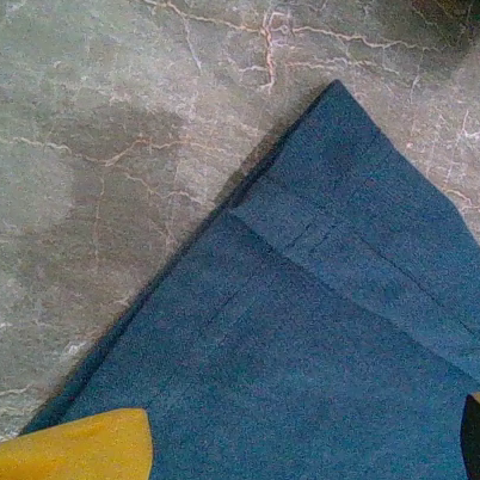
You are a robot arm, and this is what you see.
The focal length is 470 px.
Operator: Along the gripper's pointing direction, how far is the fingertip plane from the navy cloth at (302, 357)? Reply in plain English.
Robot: Looking down the gripper's axis, the fingertips are behind the navy cloth at (302, 357) by 5.1 cm.
